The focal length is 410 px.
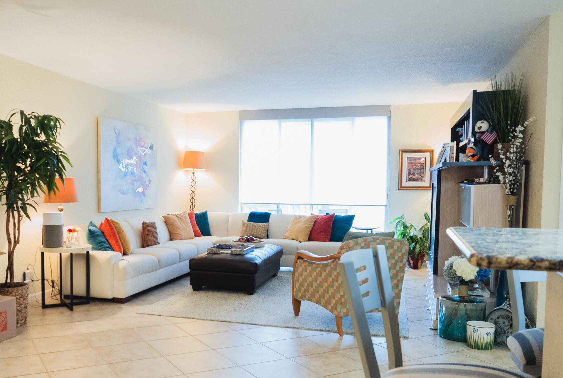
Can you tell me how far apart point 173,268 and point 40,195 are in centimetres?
178

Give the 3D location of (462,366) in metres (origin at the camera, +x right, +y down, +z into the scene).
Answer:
(0.49, 0.48, 1.13)

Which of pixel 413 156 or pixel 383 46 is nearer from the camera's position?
pixel 383 46

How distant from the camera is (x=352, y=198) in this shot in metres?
7.44

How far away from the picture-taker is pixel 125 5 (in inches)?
122

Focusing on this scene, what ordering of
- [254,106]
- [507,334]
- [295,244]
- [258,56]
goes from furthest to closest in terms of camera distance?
1. [254,106]
2. [295,244]
3. [258,56]
4. [507,334]

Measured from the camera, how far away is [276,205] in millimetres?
7867

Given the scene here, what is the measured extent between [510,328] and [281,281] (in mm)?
2929

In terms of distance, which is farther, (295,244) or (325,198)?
(325,198)

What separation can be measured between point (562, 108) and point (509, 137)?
1.72 ft

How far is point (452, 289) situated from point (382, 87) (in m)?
3.02

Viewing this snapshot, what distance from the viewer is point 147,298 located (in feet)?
15.8

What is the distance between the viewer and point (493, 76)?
5.07m

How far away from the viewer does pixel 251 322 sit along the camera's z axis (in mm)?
3994

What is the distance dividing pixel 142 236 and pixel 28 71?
2.45 metres

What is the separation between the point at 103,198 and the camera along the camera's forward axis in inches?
223

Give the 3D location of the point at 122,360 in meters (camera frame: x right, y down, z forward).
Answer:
(-1.19, 1.28, 3.11)

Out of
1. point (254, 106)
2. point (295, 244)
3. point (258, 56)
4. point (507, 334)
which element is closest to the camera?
point (507, 334)

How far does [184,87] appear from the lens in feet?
18.9

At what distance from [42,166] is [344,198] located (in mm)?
4992

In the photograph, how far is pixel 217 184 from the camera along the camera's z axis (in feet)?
26.5

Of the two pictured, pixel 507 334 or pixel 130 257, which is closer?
pixel 507 334

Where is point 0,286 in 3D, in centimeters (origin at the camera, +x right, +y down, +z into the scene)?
(-259, 90, 382)
